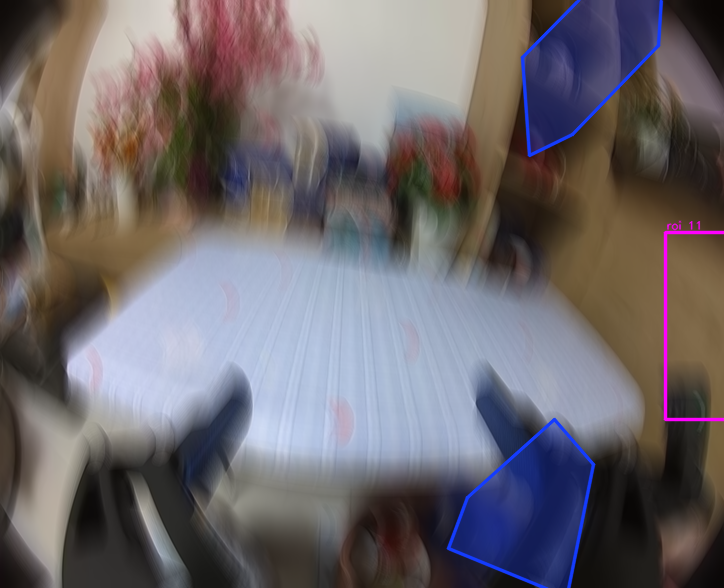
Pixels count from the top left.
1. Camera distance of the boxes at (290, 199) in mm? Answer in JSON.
{"result_mm": 863}
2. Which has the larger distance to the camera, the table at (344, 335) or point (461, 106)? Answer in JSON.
{"result": "point (461, 106)"}
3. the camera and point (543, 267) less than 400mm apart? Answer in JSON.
{"result": false}
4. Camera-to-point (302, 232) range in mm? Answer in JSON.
{"result_mm": 899}
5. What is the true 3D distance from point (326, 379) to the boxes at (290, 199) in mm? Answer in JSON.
{"result_mm": 693}
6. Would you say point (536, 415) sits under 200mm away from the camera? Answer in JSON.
{"result": false}
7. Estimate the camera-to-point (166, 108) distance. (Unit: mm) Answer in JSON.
{"result_mm": 608}
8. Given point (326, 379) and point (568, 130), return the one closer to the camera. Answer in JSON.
{"result": "point (326, 379)"}
